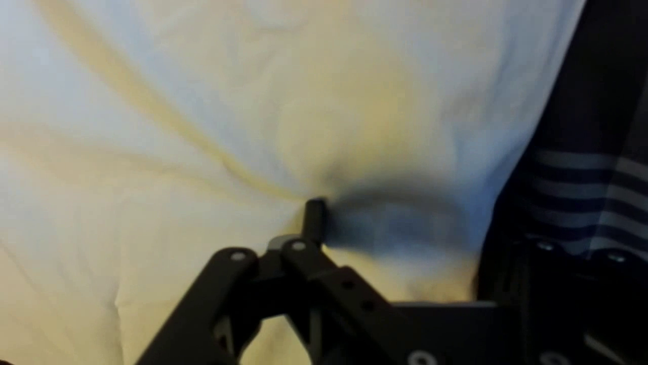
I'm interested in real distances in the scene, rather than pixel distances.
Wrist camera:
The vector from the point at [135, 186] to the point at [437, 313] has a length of 6 in.
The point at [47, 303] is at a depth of 9 in.
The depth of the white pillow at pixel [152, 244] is 8 in.
